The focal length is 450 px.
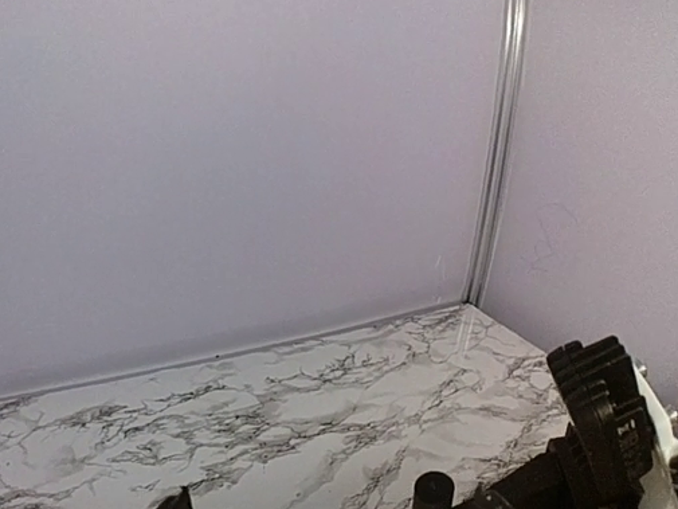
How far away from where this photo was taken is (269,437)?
518 millimetres

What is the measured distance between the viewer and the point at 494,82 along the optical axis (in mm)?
795

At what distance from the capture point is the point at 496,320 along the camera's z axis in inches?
35.80

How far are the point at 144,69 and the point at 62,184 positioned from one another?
179mm

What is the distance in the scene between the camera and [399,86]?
2.286 feet

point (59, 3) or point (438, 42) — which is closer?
point (59, 3)

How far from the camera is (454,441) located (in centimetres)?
52.9

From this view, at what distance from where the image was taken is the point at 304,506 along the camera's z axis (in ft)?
1.382

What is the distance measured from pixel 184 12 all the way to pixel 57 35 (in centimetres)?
16.4

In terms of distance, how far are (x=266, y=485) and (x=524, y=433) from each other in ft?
1.127

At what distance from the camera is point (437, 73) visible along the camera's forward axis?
724mm

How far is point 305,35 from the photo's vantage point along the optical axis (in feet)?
1.952

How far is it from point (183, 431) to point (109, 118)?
1.324 ft

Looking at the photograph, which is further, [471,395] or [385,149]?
[385,149]

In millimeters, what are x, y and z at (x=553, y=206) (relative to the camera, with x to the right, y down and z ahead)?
(389, -91, 759)

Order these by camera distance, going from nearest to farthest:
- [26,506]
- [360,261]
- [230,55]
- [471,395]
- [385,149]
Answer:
[26,506] → [230,55] → [471,395] → [385,149] → [360,261]

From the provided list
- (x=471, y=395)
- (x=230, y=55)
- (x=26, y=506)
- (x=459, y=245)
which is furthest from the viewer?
(x=459, y=245)

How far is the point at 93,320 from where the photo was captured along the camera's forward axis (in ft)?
1.881

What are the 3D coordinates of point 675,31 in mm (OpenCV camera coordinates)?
(506, -344, 500)

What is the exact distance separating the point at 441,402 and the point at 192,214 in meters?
0.434

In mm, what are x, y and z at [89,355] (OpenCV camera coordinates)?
(-366, 143, 583)

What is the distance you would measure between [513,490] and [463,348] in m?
0.591

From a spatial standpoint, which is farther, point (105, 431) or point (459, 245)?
point (459, 245)
